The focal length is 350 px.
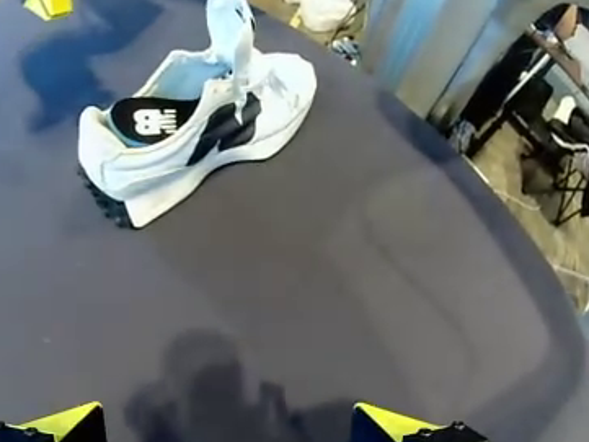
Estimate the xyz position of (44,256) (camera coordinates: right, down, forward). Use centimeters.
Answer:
(-24.7, 2.8, 27.9)

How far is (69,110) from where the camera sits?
36.9 centimetres

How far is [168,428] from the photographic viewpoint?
0.776ft

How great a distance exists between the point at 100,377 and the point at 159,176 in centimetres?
18.6

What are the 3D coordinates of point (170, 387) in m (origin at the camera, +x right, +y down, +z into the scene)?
(-0.102, 0.140, 0.253)

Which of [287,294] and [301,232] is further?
[301,232]

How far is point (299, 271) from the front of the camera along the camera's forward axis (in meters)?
0.327

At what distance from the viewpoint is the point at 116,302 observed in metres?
0.276

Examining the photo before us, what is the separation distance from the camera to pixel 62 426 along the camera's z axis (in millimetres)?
62

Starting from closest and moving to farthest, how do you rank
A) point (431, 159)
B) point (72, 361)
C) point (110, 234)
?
point (72, 361) < point (110, 234) < point (431, 159)

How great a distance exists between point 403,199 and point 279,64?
0.687ft

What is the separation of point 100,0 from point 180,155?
53.8cm

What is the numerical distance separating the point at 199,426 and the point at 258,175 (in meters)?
0.256

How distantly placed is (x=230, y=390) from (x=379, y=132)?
0.354m

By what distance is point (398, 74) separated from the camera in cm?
75.4

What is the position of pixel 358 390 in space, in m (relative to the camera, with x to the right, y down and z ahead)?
(0.064, 0.151, 0.286)

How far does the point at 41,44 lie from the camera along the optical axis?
434mm

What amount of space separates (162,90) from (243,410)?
30.3 cm

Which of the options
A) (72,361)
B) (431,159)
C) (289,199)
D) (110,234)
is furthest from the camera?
(431,159)

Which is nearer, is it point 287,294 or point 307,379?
point 307,379

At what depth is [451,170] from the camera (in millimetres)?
440

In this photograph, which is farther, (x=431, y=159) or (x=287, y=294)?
(x=431, y=159)

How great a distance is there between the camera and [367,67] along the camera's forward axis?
0.849 metres
